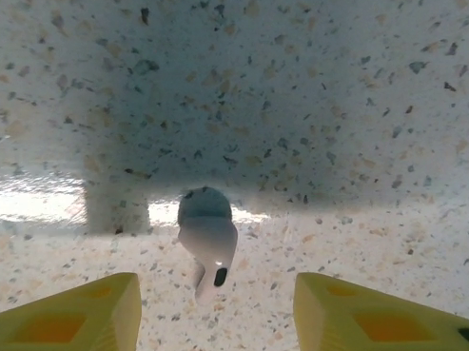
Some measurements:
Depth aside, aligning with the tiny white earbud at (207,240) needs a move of 0.2 cm to the left and 0.5 cm up.
